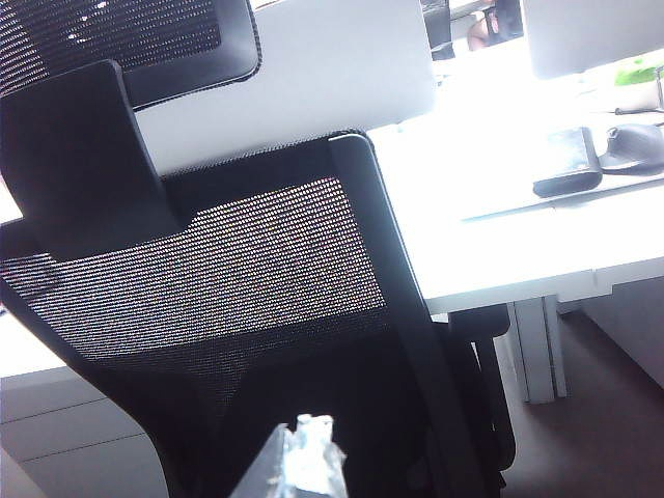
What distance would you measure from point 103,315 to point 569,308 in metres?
1.50

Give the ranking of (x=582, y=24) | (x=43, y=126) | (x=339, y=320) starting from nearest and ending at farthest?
(x=43, y=126)
(x=339, y=320)
(x=582, y=24)

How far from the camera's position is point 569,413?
1.28 meters

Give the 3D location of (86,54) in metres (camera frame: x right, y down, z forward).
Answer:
(-0.210, -0.162, 0.397)

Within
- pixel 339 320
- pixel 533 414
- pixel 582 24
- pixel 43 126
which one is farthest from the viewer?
pixel 533 414

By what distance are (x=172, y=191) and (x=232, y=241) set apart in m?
0.07

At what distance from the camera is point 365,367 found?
537 millimetres

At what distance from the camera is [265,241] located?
0.43 m

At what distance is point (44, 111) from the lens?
1.164ft

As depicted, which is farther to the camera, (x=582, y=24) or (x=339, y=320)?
(x=582, y=24)

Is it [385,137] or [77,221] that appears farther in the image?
[385,137]

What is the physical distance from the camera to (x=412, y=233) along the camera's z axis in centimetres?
69.1

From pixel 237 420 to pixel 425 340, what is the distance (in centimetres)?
29.1

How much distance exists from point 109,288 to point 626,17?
1.14 metres

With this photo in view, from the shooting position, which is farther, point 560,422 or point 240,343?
point 560,422

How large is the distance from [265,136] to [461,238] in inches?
27.36

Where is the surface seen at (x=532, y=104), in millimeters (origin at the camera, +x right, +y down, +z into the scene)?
(419, -309, 1021)

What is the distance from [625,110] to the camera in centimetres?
84.2

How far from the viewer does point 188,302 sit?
491 mm

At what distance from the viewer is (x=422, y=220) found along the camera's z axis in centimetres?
71.8

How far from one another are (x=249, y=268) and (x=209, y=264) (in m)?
0.04

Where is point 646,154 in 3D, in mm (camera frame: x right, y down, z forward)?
(392, -119, 602)

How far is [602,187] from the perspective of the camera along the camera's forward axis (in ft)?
2.05
